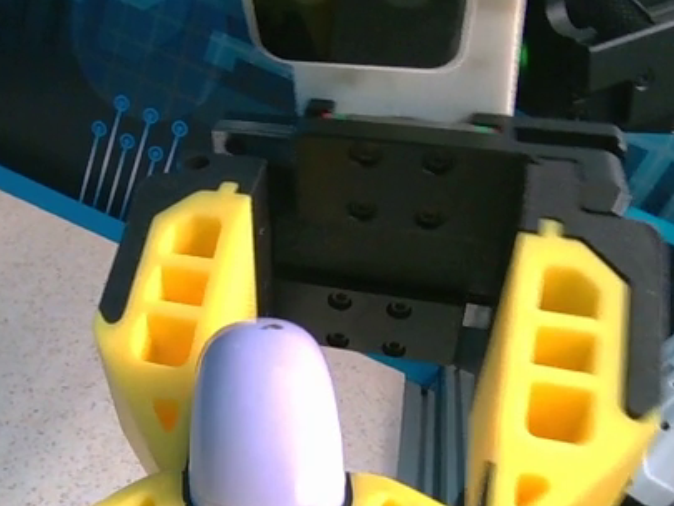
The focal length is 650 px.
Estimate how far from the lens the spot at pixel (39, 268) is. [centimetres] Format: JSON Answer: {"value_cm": 60.2}
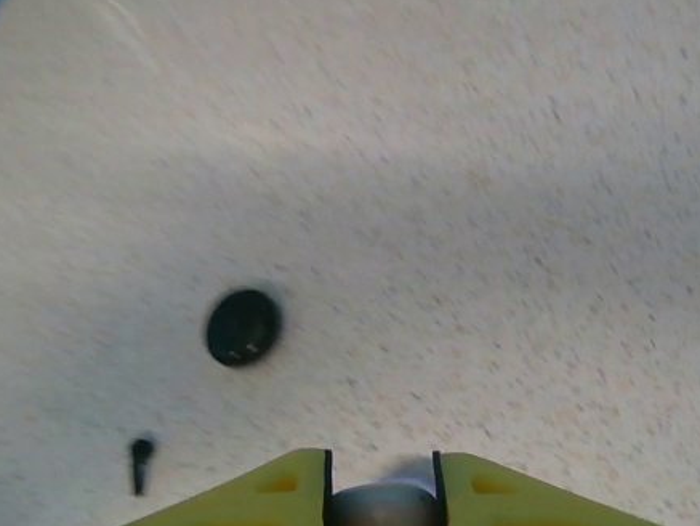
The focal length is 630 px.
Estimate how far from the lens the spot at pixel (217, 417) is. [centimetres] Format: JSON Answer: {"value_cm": 37.9}
